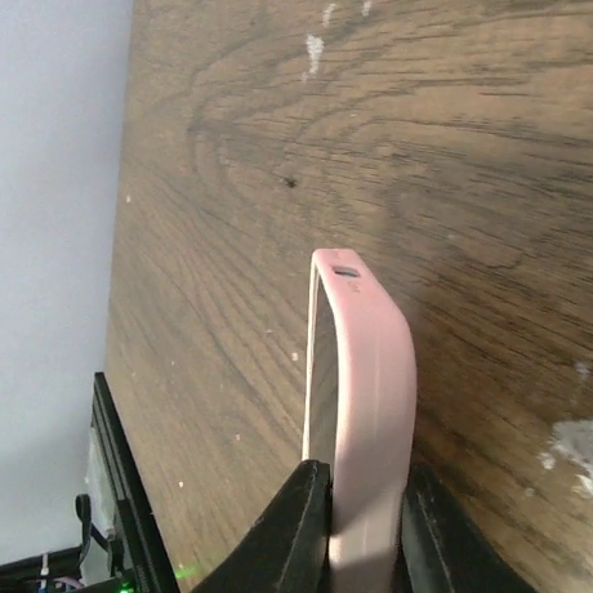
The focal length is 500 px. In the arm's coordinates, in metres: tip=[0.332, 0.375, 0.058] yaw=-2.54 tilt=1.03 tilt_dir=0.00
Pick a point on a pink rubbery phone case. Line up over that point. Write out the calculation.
Pink rubbery phone case: pixel (377, 357)
Going straight down, the gripper lands at: (502, 462)
Error right in the image ≈ 0.018 m, after correcting for the viewing angle (in raw pixels, the point is left of the landing spot)
Error up in the image ≈ 0.026 m
Image right, in the arm's axes = (cos(yaw), sin(yaw)) = (cos(-2.54), sin(-2.54)) = (-0.824, -0.566)
Image up, in the arm's axes = (-sin(yaw), cos(yaw)) = (0.566, -0.824)
Move = error right · image right + error up · image up = 0.018 · (-0.824, -0.566) + 0.026 · (0.566, -0.824) = (0.000, -0.032) m
Goal = tip + move = (0.332, 0.375) + (0.000, -0.032) = (0.332, 0.343) m
Distance to move = √(0.000² + (-0.032)²) = 0.032 m
Lined up before moving (within 0.02 m)? 0.032 ≥ 0.02, so no
